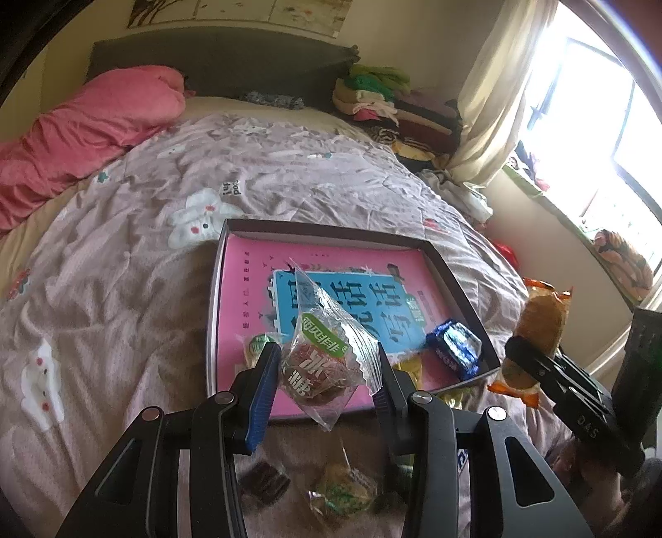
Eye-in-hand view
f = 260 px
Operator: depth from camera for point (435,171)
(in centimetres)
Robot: It's roughly 151.7 cm from the lens.
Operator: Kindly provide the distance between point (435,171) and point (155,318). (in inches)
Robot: My estimate is 70.3 in.
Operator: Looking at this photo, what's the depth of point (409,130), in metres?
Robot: Maybe 1.514 m.
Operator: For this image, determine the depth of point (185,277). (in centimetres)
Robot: Somewhere near 23.6 cm.
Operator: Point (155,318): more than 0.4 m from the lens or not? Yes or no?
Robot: no
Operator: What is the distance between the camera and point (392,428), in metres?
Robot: That's 0.070 m.
